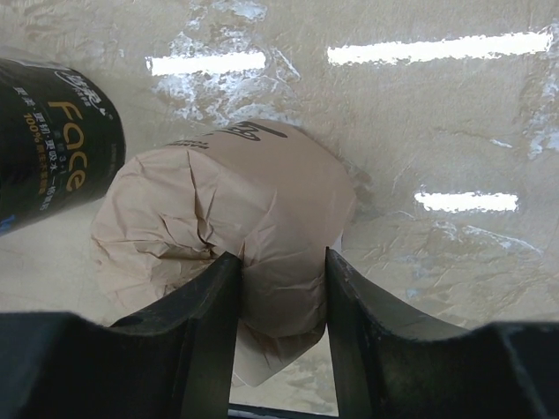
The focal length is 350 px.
Between the spot at <126, 220> and the spot at <375, 183>, the object deeper in the scene is the spot at <375, 183>.
The camera sees the spot at <415, 59> at a depth of 0.199 metres.
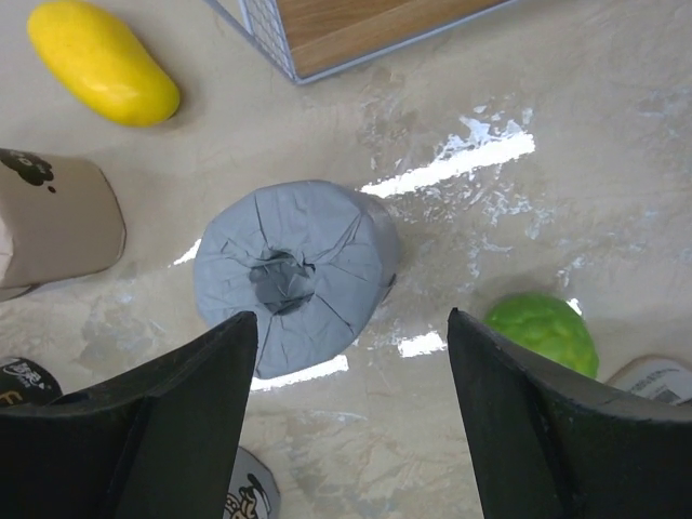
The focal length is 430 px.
Between the spot at <95, 271> and the spot at <342, 53>, the object deeper in the scene is the spot at <95, 271>.
The camera sees the spot at <258, 321> at a depth of 0.233 metres.
